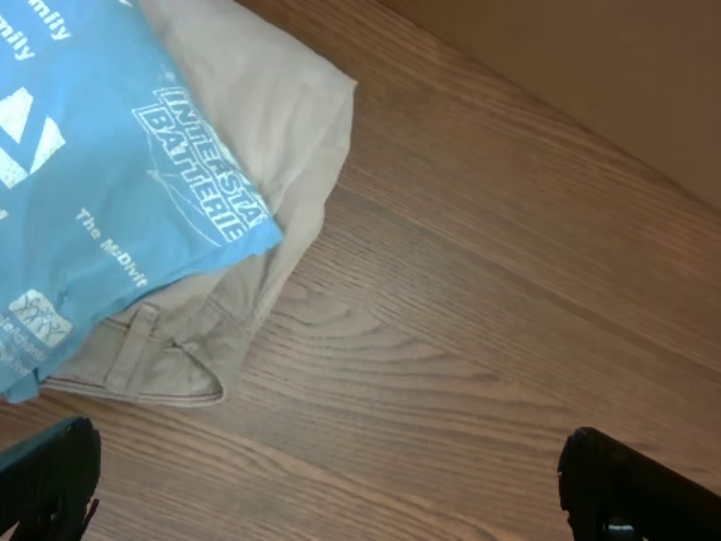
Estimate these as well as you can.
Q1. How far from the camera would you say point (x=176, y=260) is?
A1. about 28.5 cm

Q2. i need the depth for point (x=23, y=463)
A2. about 7.0 cm

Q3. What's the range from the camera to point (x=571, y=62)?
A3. about 41.2 cm

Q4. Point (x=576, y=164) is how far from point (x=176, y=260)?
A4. about 38.1 cm

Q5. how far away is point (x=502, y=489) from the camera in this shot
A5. about 42.9 cm

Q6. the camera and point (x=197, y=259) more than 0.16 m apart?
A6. yes

